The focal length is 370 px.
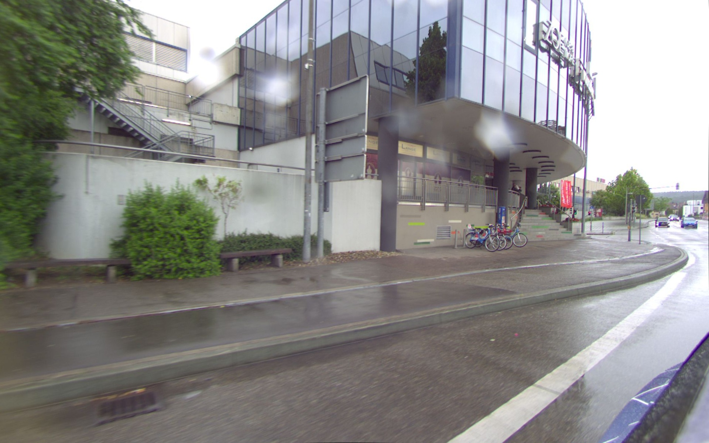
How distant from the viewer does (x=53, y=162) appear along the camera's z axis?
8.16 meters

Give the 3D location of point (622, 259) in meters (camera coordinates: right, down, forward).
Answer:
(9.97, 1.49, 13.42)

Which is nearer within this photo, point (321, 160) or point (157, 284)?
point (157, 284)

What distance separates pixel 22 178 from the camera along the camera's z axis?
22.6 feet

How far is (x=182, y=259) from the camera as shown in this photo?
8.34 metres

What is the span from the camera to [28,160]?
24.8 ft

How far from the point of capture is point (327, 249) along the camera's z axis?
40.0 feet

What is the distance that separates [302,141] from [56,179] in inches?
427

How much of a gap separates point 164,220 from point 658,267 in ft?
43.7

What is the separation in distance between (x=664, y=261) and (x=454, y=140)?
31.4 feet

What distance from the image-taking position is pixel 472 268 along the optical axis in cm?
1067

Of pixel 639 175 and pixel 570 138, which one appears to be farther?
pixel 639 175

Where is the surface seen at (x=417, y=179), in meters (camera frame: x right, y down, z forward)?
(3.44, -1.85, 18.47)

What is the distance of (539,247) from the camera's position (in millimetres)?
16479

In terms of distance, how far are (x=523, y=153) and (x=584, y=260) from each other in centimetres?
984

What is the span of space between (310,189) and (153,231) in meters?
5.42

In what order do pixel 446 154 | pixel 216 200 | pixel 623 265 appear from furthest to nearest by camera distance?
pixel 446 154 > pixel 623 265 > pixel 216 200

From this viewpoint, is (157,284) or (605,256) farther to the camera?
(605,256)

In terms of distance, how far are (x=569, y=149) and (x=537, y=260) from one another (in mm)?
10714

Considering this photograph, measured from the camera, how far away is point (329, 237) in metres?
12.4

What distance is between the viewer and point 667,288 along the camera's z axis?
8.11 meters

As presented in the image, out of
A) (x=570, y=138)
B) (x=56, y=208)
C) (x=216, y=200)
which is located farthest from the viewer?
(x=570, y=138)

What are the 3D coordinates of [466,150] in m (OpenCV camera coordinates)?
(6.76, -3.74, 21.19)
